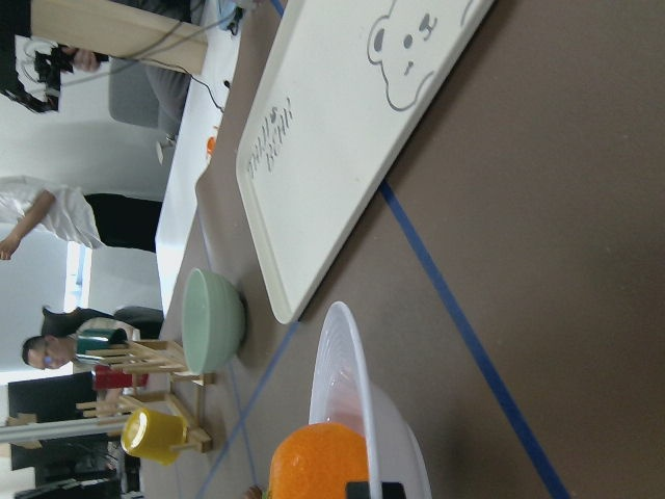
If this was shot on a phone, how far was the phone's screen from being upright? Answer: 30°.
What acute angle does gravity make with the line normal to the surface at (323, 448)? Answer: 71°.
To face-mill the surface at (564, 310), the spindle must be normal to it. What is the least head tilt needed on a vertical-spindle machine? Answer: 0°.
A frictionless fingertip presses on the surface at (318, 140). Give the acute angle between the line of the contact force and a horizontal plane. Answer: 90°.
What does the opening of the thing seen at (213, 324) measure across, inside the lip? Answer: 12.7 centimetres.
